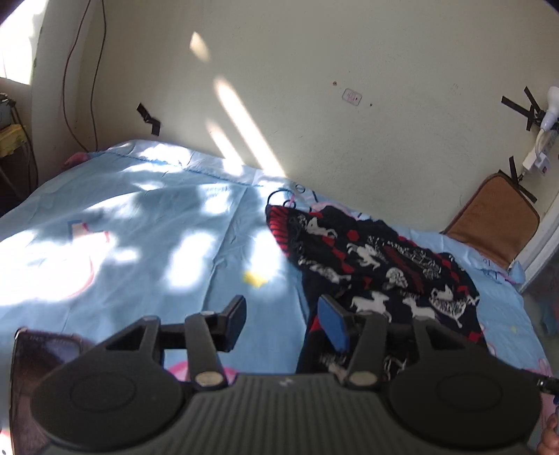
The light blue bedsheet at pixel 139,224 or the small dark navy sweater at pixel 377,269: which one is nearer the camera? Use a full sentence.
Depth-wise, of the light blue bedsheet at pixel 139,224 and the small dark navy sweater at pixel 377,269, the nearer is the light blue bedsheet.

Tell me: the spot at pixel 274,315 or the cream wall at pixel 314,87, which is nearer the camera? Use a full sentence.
Weighing the spot at pixel 274,315 against the cream wall at pixel 314,87 for camera distance, the nearer is the spot at pixel 274,315.

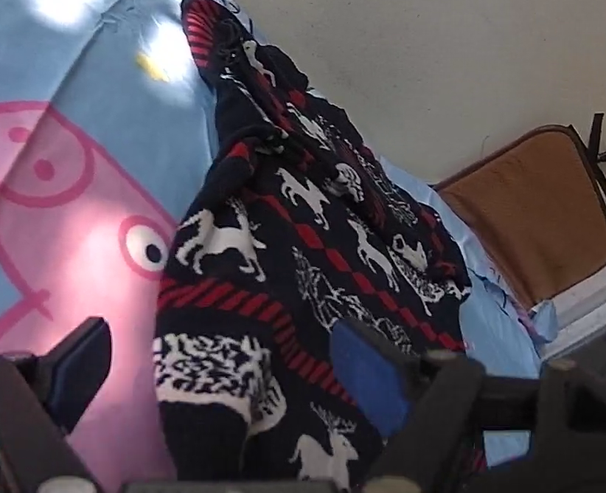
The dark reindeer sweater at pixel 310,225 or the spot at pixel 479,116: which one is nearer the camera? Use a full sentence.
Depth-wise, of the dark reindeer sweater at pixel 310,225 and the spot at pixel 479,116, the nearer is the dark reindeer sweater at pixel 310,225.

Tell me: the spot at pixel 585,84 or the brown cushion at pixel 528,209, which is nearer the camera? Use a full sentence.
Weighing the spot at pixel 585,84 against the brown cushion at pixel 528,209 for camera distance, the nearer is the spot at pixel 585,84.

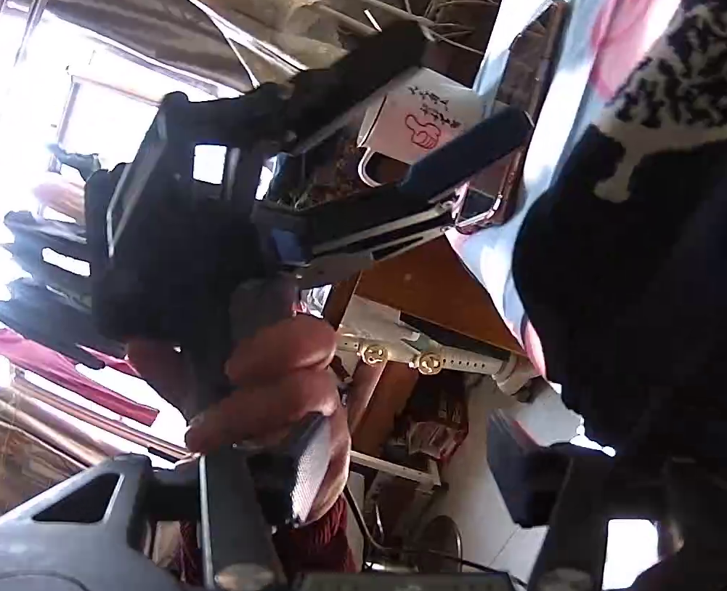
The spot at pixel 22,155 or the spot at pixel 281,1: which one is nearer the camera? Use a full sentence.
Depth-wise, of the spot at pixel 22,155 and the spot at pixel 281,1, the nearer is the spot at pixel 281,1.

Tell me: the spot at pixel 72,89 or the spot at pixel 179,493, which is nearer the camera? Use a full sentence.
Weighing the spot at pixel 72,89 against the spot at pixel 179,493 for camera distance, the nearer is the spot at pixel 179,493.

